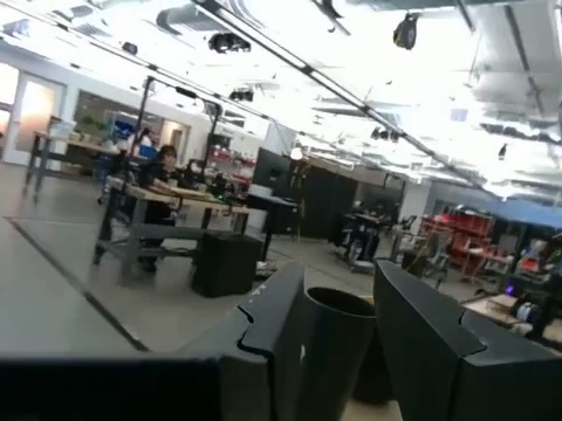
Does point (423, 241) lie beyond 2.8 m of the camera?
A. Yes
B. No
A
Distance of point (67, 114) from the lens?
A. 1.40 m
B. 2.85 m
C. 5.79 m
C
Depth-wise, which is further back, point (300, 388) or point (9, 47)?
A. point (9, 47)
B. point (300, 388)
A
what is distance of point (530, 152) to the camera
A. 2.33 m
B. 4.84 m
B
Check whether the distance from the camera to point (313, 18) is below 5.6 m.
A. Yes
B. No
A
